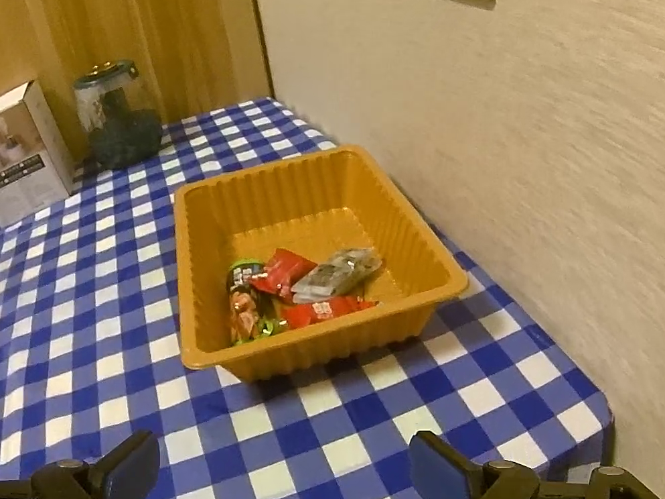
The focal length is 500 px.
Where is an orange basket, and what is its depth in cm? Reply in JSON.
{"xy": [320, 204], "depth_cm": 55.4}
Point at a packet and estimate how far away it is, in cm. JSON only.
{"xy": [286, 267], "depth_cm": 45.2}
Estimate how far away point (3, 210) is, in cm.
70.2
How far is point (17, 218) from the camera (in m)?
0.719
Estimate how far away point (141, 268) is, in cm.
55.0
